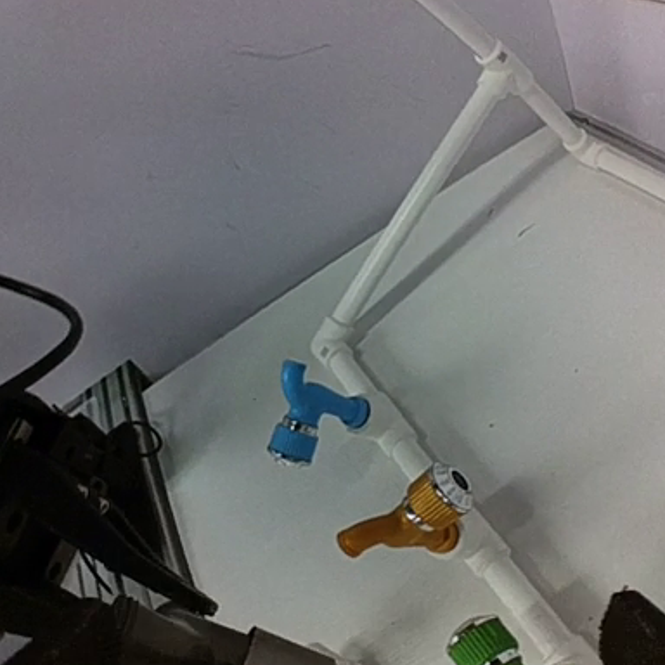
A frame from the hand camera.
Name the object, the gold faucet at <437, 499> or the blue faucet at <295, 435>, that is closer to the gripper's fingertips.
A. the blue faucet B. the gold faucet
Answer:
B.
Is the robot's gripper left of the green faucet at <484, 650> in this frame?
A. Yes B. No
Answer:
A.
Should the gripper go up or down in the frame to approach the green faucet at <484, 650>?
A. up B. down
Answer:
B.
